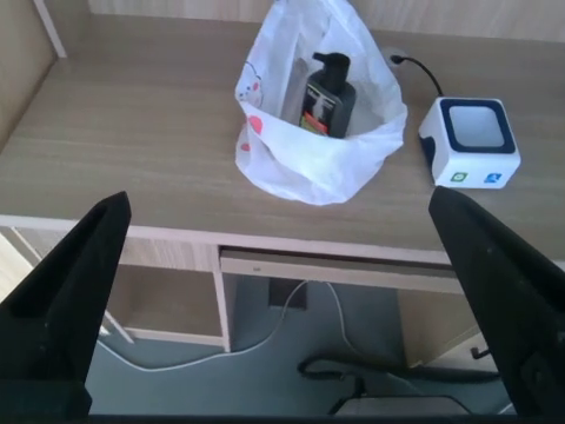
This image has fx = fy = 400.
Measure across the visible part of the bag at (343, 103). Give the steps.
Actual size ≈ 21.1 cm
Endpoints: (238, 103), (403, 103)
Apparent size = 403 − 238 = 165 px
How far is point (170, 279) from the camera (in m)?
1.050
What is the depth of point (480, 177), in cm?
48.5
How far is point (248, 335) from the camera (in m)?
1.079
